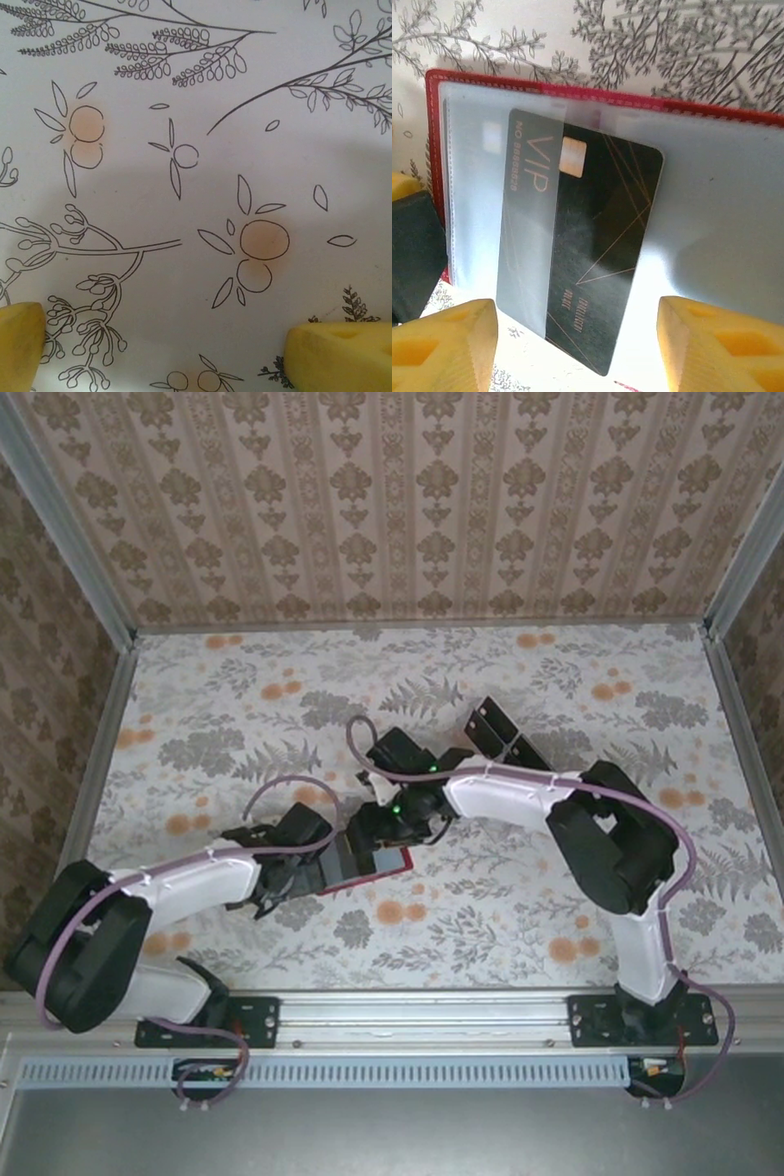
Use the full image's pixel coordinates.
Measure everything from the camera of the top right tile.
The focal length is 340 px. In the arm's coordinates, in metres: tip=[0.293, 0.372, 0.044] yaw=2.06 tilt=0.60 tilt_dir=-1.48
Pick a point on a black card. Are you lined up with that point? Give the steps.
Black card: at (596, 237)
Going straight down, the gripper lands at: (611, 280)
Offset right in the picture: about -0.005 m
Offset up in the picture: about 0.015 m
Picture right, in the arm's axes = (cos(yaw), sin(yaw)) = (cos(2.06), sin(2.06)) = (-0.470, 0.883)
Picture up, in the arm's axes = (-sin(yaw), cos(yaw)) = (-0.883, -0.470)
Move = offset right * picture right + offset up * picture up = -0.005 * (-0.470, 0.883) + 0.015 * (-0.883, -0.470) = (-0.011, -0.011) m
Goal = tip + move = (0.293, 0.372) + (-0.011, -0.011) = (0.282, 0.361) m
Distance to move = sqrt((-0.011)^2 + (-0.011)^2) = 0.016 m
Lined up (within 0.02 m)? 0.016 < 0.02, so yes
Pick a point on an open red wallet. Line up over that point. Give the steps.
Open red wallet: at (683, 107)
Going straight down, the gripper lands at: (611, 280)
Offset right in the picture: about 0.019 m
Offset up in the picture: about 0.055 m
Picture right, in the arm's axes = (cos(yaw), sin(yaw)) = (cos(2.06), sin(2.06)) = (-0.470, 0.883)
Picture up, in the arm's axes = (-sin(yaw), cos(yaw)) = (-0.883, -0.470)
Move = offset right * picture right + offset up * picture up = 0.019 * (-0.470, 0.883) + 0.055 * (-0.883, -0.470) = (-0.057, -0.009) m
Goal = tip + move = (0.293, 0.372) + (-0.057, -0.009) = (0.236, 0.363) m
Distance to move = sqrt((-0.057)^2 + (-0.009)^2) = 0.058 m
Lined up before moving (within 0.02 m)? 0.058 >= 0.02, so no
